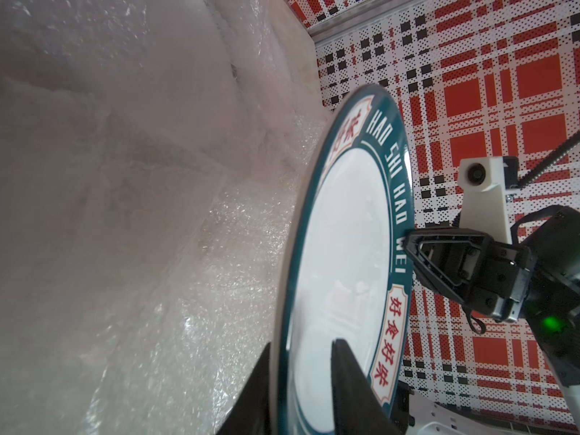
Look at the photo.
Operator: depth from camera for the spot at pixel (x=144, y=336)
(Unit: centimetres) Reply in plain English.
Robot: In camera coordinates, the spot at pixel (x=144, y=336) has a depth of 19.2cm.
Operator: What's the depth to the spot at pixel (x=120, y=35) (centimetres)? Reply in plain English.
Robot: The estimated depth of the spot at pixel (x=120, y=35) from the camera is 20.4cm.
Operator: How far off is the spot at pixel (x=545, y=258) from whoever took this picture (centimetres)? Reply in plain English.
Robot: As far as I can tell, the spot at pixel (x=545, y=258) is 23.5cm from the camera.
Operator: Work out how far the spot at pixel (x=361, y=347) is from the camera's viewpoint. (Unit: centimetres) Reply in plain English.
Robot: From the lens, the spot at pixel (x=361, y=347) is about 16.8cm away.
